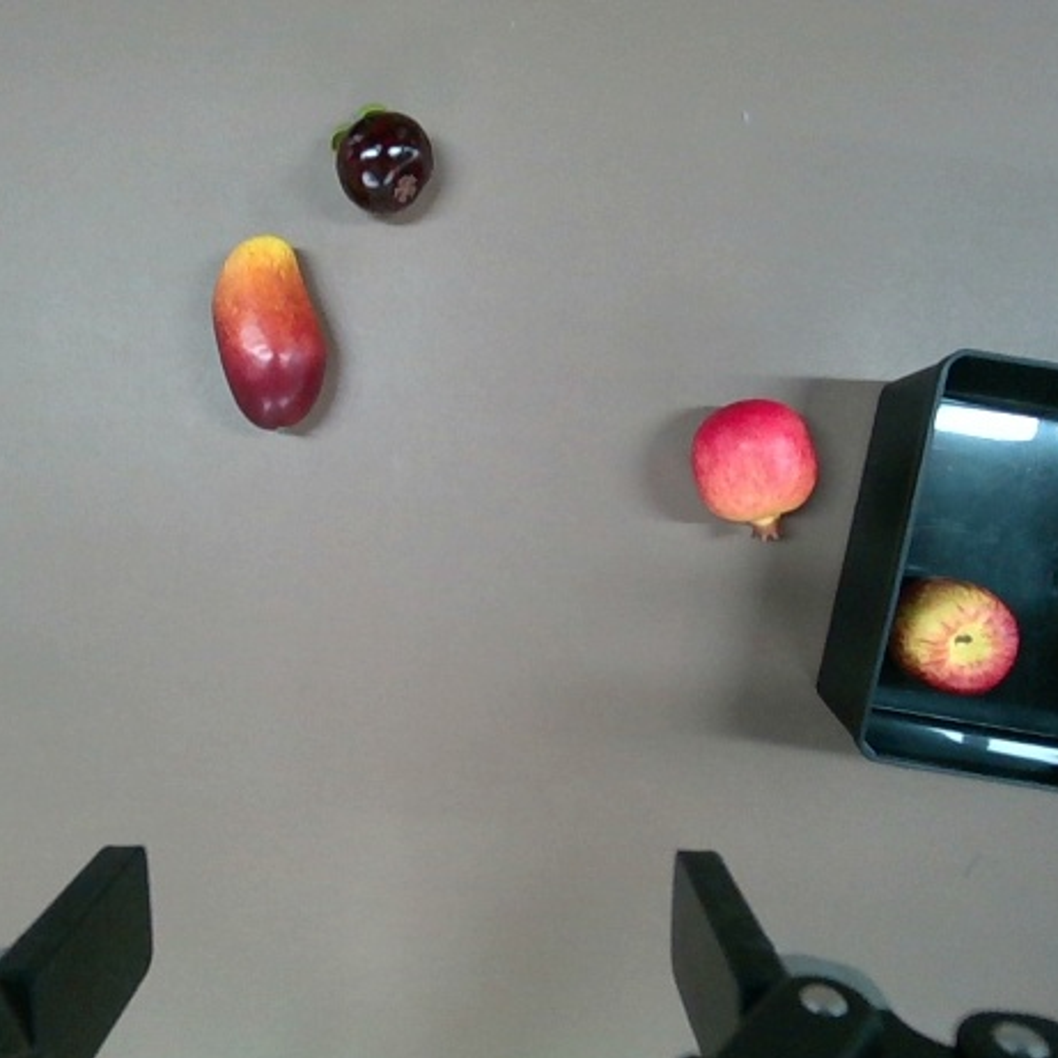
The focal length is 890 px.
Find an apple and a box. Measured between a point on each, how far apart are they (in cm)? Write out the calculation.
Apple: pixel (955, 636), depth ≈ 54.2 cm
Box: pixel (1017, 476), depth ≈ 59.1 cm
Offset in the image plane ≈ 12.5 cm
Depth offset = 59.1 − 54.2 = 4.9 cm
Distance = √(offset in the image plane² + depth offset²) = √(12.5² + 4.9²) = 13.4 cm
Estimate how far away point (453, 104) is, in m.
0.577
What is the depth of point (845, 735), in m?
0.622
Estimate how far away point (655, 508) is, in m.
0.606
